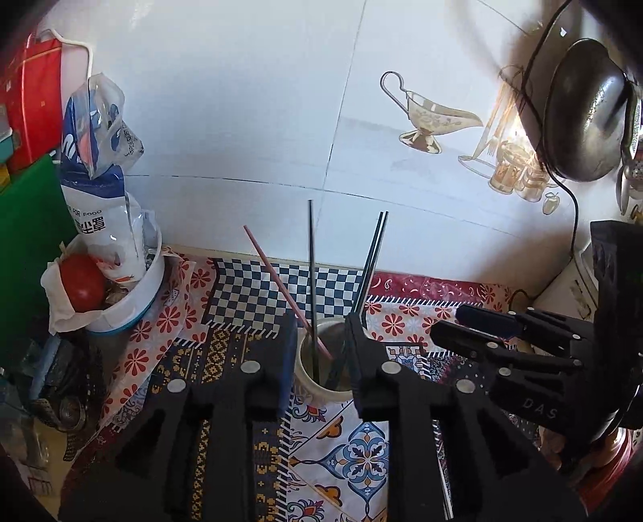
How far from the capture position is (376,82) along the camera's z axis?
199 millimetres

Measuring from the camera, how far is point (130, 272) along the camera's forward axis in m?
0.222

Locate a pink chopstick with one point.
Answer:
(276,277)

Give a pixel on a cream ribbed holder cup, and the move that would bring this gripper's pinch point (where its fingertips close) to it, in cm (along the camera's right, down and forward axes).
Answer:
(321, 392), offset (0.0, 8.9, 7.6)

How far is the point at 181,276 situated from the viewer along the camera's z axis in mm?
295

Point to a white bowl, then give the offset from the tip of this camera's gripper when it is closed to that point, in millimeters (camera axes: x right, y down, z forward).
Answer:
(136,297), offset (-219, 11, 99)

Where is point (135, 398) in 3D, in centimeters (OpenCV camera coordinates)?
(-24.7, 18.5, 21.6)

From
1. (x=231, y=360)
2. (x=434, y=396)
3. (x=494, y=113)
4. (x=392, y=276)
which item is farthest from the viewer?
(x=392, y=276)

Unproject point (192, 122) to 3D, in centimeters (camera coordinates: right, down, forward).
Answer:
(-15.0, -15.7, 22.4)

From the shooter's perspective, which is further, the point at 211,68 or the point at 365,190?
the point at 365,190

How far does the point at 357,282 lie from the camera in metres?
0.392

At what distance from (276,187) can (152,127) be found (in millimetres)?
185

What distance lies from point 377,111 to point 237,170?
0.176 m

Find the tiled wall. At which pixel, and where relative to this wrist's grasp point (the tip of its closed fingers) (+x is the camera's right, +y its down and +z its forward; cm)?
(249,100), offset (-7.6, -20.2, 8.3)

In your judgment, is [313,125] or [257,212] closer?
[313,125]

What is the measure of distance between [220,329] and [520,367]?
0.345 m

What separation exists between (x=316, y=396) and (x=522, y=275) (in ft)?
1.624

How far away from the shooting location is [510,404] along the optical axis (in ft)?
0.242

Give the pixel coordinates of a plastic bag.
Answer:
[100,192]

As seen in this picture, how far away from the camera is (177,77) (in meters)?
0.180

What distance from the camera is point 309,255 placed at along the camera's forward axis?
376 mm

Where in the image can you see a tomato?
(82, 287)

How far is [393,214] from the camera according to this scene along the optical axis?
0.319 m
